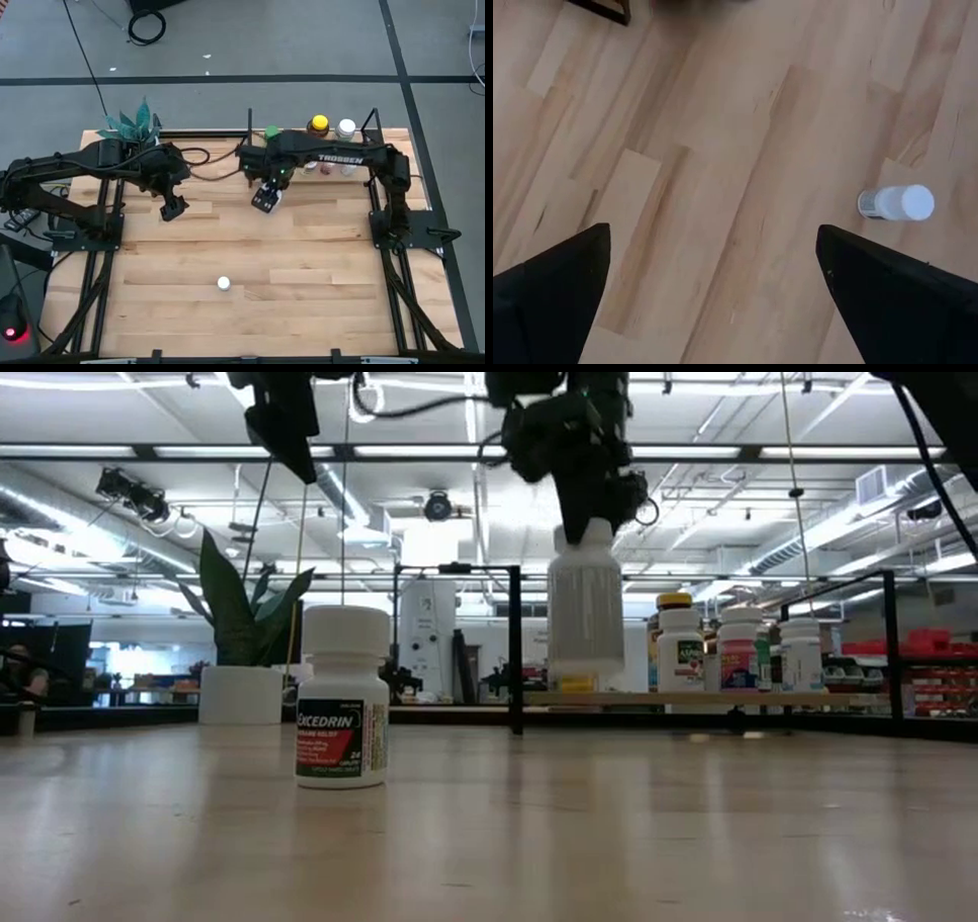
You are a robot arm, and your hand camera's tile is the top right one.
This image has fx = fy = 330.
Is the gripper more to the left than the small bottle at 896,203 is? Yes.
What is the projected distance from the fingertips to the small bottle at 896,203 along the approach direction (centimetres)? 18.8
